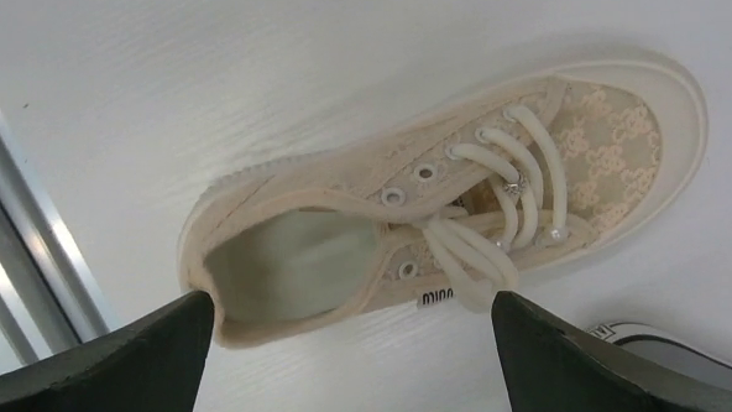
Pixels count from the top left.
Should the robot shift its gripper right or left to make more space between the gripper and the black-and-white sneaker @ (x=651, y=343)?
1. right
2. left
2
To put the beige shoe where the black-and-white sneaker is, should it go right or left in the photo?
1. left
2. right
2
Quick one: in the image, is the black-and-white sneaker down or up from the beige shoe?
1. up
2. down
2
